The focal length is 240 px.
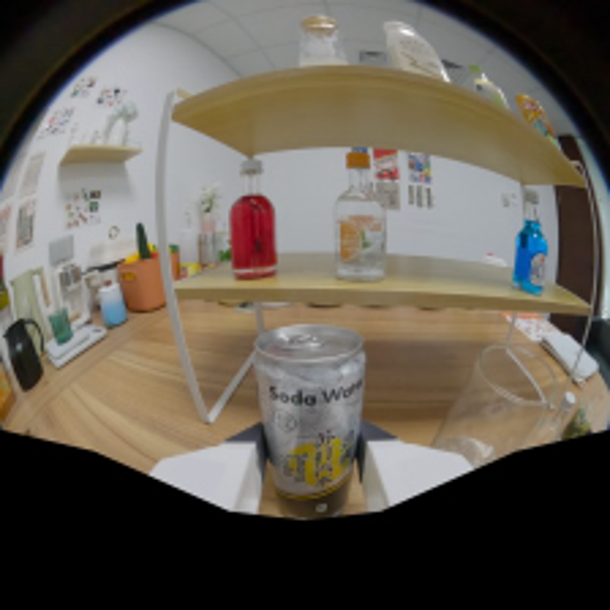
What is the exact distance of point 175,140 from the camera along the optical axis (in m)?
0.929

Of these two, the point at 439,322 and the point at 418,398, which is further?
the point at 439,322

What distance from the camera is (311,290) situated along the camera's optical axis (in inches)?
6.14

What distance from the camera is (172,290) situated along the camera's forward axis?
0.175 m

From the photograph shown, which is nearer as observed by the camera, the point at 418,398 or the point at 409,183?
the point at 418,398

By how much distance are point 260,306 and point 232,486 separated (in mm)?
333

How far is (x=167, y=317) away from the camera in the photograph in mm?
545

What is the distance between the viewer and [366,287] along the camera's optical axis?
15.5cm

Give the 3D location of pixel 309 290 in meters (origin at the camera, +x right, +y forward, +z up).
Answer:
(0.003, 0.156, 0.011)

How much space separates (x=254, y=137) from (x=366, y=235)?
0.668 feet

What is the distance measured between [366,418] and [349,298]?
16.1cm

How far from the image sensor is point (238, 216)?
17.0 cm

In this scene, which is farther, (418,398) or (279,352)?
(418,398)

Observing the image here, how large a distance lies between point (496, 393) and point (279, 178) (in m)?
2.088

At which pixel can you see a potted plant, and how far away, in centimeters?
[142, 279], 54.0 centimeters

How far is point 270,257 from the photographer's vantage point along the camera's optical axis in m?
0.188

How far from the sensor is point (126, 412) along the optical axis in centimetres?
22.0

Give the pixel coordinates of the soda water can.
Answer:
(311,415)

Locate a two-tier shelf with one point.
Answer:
(382, 279)

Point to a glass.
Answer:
(510, 401)

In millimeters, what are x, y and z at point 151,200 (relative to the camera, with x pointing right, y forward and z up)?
(-752, 892, 521)

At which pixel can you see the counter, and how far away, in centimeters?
[123,396], 24.9 centimeters
